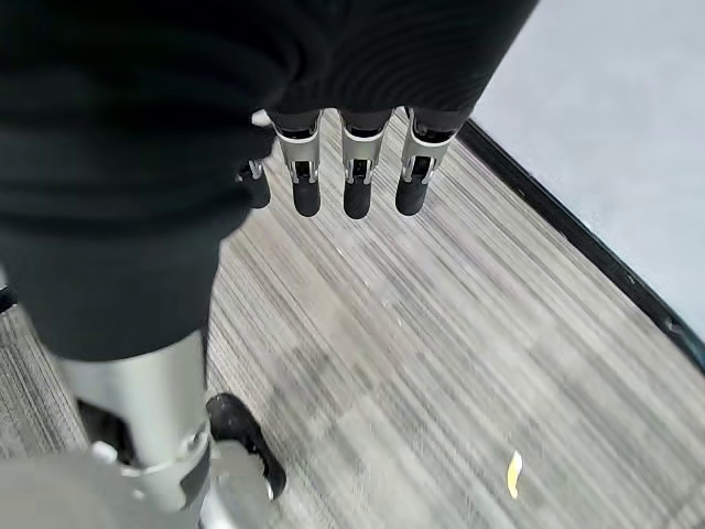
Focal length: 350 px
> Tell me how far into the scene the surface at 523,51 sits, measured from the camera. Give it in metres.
about 0.564 m
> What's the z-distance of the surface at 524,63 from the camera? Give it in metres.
about 0.575 m
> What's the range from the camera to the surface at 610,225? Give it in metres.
about 0.618 m
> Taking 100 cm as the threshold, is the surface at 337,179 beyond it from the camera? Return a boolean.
false
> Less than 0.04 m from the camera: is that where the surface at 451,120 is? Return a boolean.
false
